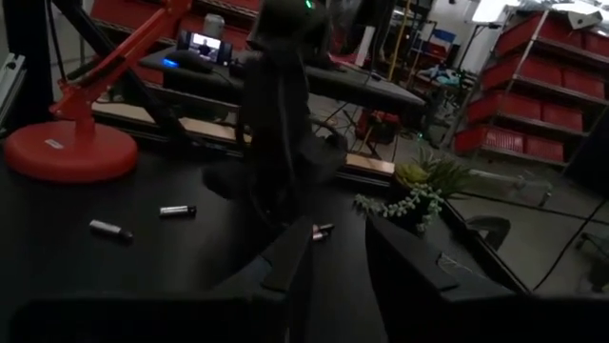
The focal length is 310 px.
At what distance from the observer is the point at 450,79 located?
434.8 cm

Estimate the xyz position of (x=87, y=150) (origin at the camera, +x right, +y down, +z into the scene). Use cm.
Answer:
(-29.4, -3.1, 41.0)

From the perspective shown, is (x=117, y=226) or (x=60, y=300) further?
(x=117, y=226)

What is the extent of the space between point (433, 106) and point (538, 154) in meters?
1.56

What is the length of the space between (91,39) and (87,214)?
258 millimetres

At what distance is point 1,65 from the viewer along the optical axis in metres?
0.42

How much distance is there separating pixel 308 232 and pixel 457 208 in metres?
0.57

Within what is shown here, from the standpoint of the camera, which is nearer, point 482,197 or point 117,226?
point 117,226

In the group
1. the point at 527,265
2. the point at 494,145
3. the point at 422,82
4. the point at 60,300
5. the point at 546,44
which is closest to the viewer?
the point at 60,300

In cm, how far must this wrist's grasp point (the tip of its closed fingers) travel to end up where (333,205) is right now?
40.8

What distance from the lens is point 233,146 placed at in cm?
57.3

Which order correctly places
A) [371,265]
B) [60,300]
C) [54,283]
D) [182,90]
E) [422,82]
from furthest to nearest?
[422,82] > [182,90] > [54,283] > [371,265] > [60,300]

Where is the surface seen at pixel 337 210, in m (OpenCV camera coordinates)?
(0.049, 0.060, 0.506)

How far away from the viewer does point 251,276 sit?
0.208ft

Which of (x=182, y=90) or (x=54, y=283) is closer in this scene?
(x=54, y=283)

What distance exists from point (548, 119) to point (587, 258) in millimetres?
1298

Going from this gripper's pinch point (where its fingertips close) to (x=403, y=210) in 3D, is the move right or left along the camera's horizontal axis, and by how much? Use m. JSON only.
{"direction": "right", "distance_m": 0.150}

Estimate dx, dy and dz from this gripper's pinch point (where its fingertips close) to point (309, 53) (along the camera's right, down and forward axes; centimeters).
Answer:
(-0.8, -14.1, 20.8)

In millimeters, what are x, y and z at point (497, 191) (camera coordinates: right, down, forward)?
(1948, 194, 3152)

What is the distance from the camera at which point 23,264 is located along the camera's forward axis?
27.3cm

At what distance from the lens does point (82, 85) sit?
0.40m

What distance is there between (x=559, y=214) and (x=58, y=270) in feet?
13.39

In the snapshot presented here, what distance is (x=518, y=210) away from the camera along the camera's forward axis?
3.01 m

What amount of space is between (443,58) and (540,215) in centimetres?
252.8

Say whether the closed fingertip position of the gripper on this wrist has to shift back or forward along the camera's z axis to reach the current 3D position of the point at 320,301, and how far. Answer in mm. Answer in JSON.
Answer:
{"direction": "forward", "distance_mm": 221}

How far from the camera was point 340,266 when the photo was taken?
38.8 cm

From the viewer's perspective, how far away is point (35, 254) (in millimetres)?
284
